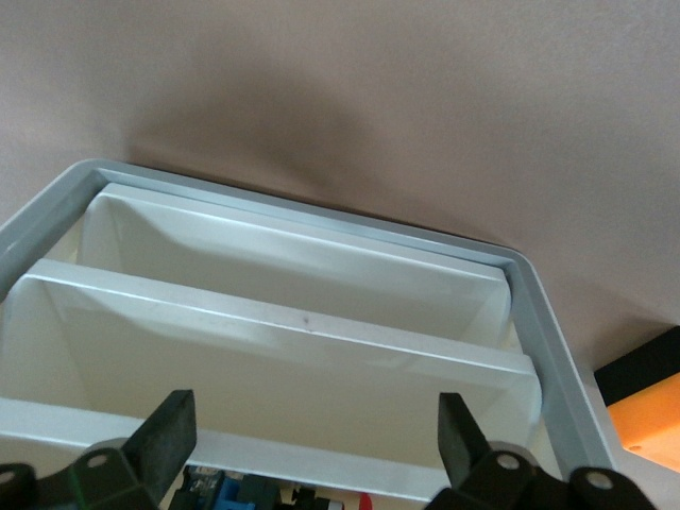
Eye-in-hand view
Q1. how far ahead of the gripper tips is the orange box at (x=645, y=419) along its axis
Roughly is fine. Write numbers in words.
A1. Twelve centimetres

Q2. Tell me how to nudge the arm so it's aiming right at the orange box at (x=645, y=419). Roughly is fine. Write numbers in words.
A2. Right: twenty-three centimetres, then down: six centimetres

